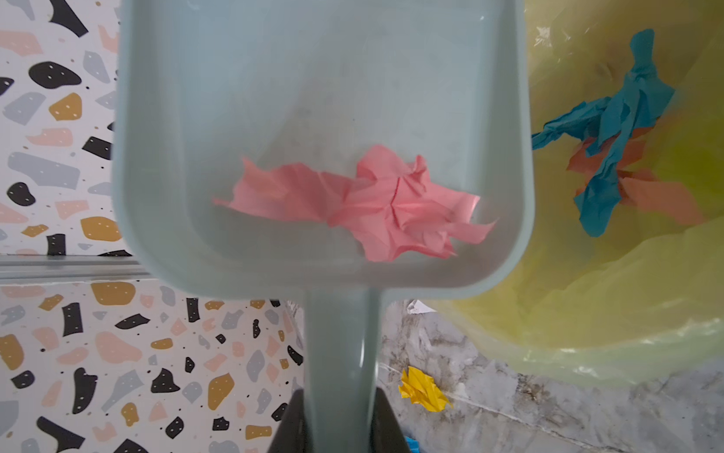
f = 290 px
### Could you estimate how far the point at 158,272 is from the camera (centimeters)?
7.0 cm

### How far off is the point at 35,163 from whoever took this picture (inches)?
13.7 in

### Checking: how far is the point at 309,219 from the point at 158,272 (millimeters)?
50 mm

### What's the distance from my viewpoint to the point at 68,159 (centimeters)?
36.7 cm

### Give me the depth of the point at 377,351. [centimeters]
8.3 cm

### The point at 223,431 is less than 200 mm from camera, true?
No

